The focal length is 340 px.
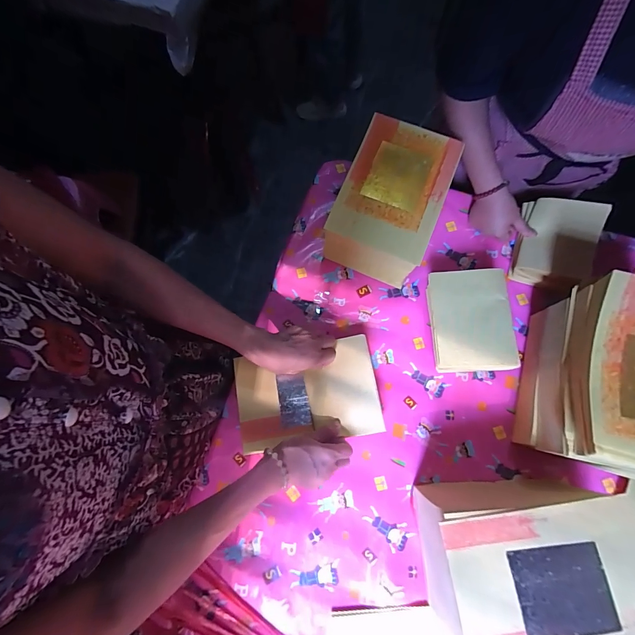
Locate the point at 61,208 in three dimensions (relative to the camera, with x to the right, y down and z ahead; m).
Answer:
(-0.234, -0.099, 0.298)

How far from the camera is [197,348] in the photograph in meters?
0.529

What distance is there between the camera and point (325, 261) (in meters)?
0.661

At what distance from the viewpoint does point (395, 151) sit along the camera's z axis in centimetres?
55.3

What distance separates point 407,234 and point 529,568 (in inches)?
17.57

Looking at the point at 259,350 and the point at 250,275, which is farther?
the point at 250,275

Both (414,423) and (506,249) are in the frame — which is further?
(506,249)

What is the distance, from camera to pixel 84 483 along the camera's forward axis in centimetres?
23.5

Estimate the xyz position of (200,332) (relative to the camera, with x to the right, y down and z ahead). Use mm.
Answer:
(-158, 20, 449)

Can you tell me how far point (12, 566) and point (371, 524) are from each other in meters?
0.491

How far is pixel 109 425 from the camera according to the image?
0.269 m

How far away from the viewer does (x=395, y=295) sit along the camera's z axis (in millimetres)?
644

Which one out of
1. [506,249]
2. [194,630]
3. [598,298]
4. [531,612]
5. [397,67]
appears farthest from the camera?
[397,67]

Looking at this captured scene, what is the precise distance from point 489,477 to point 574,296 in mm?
317

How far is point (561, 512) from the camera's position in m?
0.413

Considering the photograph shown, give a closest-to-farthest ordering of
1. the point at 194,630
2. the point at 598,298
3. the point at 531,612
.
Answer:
the point at 531,612, the point at 598,298, the point at 194,630

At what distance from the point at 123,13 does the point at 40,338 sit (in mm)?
938

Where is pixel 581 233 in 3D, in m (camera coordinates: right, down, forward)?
(0.463, -0.148, 0.605)

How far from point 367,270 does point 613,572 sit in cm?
50.5

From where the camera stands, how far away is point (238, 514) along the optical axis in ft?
1.329

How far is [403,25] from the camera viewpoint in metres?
1.292

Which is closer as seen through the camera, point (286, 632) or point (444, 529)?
point (444, 529)

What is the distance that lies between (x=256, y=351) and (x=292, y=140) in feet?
5.029
